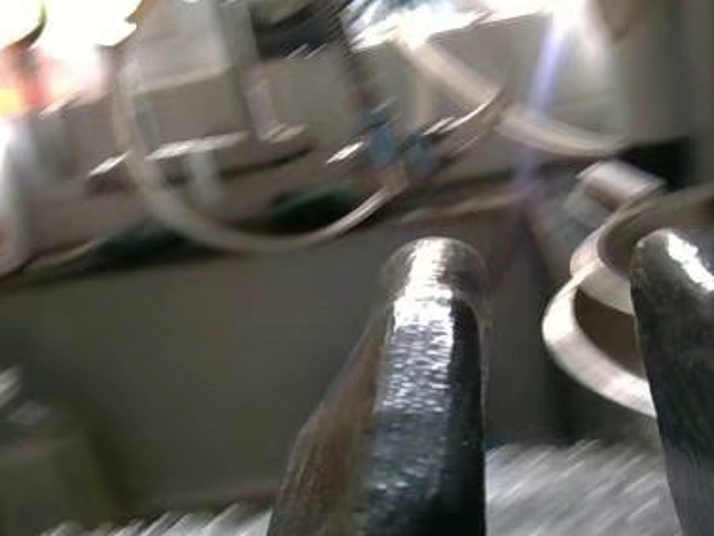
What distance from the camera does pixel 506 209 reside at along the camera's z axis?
558 mm

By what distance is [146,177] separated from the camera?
602 millimetres

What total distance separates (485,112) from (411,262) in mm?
376

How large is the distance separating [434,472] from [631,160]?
0.470 metres

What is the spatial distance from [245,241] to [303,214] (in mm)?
48

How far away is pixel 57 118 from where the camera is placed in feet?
2.177

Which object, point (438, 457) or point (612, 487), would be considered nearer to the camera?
point (438, 457)

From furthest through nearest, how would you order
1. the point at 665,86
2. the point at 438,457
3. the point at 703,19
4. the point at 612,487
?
the point at 665,86, the point at 703,19, the point at 612,487, the point at 438,457

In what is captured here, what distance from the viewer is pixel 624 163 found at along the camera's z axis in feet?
1.616

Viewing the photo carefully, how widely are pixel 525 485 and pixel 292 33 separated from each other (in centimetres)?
51.7

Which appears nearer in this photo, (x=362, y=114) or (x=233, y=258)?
(x=362, y=114)

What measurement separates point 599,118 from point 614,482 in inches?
17.86

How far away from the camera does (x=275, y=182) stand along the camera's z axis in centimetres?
62.5

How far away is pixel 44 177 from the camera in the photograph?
68.4 centimetres

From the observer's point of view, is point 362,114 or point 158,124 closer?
point 362,114

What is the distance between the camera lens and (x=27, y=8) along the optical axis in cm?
65.9

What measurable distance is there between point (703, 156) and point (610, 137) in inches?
4.25

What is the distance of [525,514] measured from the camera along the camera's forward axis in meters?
0.158

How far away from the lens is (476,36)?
1.907 feet

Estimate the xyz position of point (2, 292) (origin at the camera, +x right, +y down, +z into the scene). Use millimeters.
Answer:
(-285, 20, 651)

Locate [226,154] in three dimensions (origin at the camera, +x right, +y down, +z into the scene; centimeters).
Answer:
(-10.0, -8.8, 60.2)

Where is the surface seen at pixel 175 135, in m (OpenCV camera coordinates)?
(-0.149, -0.110, 0.650)

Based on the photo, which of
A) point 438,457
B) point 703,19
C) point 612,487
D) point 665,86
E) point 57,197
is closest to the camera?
point 438,457
